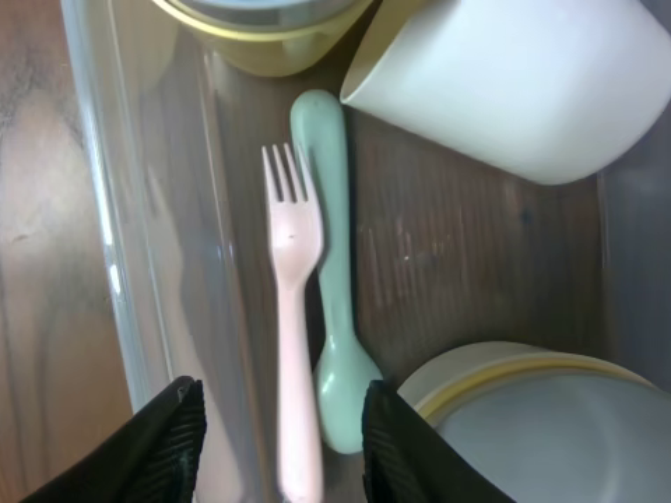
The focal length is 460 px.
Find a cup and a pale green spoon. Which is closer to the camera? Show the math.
Cup: at (529, 81), depth ≈ 12.7 cm
Pale green spoon: at (345, 372), depth ≈ 19.9 cm
Comparison: 12.7 < 19.9
Closer to the camera: cup
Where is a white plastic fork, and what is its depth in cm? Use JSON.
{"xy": [292, 203], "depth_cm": 18.8}
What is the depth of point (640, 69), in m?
0.128
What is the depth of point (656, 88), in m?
0.130
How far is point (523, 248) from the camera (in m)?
0.200
